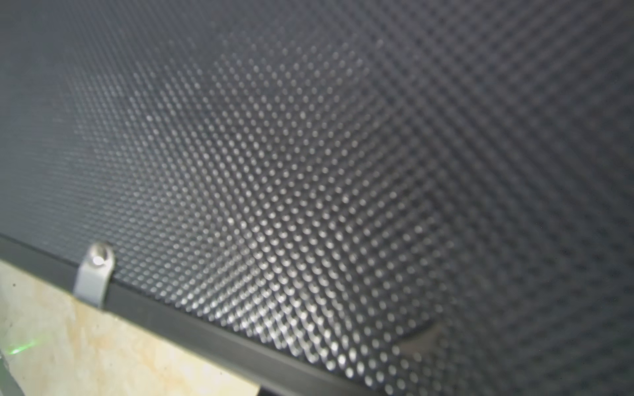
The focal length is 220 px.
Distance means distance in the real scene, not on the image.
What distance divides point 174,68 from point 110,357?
0.534 feet

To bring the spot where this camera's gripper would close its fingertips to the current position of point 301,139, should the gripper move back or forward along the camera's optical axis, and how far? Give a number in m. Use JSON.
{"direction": "back", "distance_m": 0.019}

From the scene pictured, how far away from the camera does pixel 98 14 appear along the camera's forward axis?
0.340ft

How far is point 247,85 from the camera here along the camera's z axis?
0.080 meters

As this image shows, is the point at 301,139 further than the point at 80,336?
No

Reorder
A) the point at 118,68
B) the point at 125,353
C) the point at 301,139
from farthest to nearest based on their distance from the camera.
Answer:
the point at 125,353 > the point at 118,68 > the point at 301,139

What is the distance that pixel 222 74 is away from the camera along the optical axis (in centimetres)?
8.3

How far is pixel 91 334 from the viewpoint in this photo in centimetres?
14.4

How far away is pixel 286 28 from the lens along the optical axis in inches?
3.00

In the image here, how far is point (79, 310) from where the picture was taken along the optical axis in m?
0.148

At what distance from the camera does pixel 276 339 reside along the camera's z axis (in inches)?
3.41

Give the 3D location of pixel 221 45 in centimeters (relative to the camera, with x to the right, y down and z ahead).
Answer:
(-3.4, -5.7, 8.4)

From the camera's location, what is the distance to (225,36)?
0.083 metres

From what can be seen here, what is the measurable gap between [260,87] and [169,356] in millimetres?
138

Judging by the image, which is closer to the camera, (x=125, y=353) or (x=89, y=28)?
(x=89, y=28)

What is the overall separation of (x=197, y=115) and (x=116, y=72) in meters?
0.050

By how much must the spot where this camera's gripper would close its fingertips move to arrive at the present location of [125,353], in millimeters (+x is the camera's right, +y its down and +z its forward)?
(-113, 31, 38)

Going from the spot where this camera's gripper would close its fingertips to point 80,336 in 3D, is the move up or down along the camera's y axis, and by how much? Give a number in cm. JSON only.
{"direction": "down", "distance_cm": 3.0}

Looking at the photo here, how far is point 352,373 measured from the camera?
0.227 ft

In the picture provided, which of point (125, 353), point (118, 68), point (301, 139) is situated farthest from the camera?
point (125, 353)

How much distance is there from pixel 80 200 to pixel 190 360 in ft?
0.304

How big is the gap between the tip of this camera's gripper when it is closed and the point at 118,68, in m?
0.138

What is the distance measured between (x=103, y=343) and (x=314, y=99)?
187 mm

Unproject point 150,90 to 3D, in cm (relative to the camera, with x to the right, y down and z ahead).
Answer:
(-6.8, -4.5, 9.3)

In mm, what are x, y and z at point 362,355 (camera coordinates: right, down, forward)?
(17, 48, 77)

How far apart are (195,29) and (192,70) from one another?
0.015 metres

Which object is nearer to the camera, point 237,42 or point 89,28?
point 237,42
